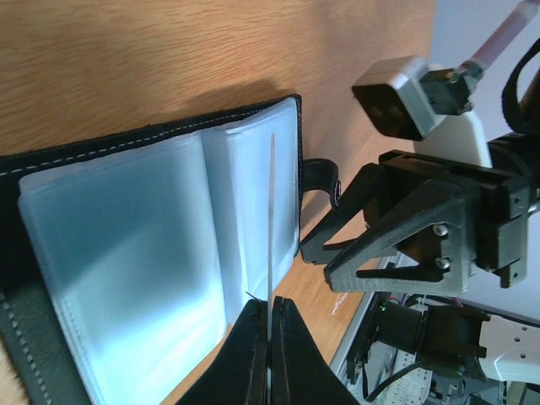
For point <353, 48> and point <456, 237>, whose distance to the camera is larger?
A: point <456, 237> B: point <353, 48>

B

Say which is nearer to the lens: point <429, 132> or point <78, 34>.
A: point <78, 34> B: point <429, 132>

A

depth of point <321, 121>
A: 46.7cm B: 207.5cm C: 98.5cm D: 22.2cm

D

Ranking point <159, 72> and point <62, 13> by distance from the camera, which comes out farther?
A: point <159, 72> B: point <62, 13>

A

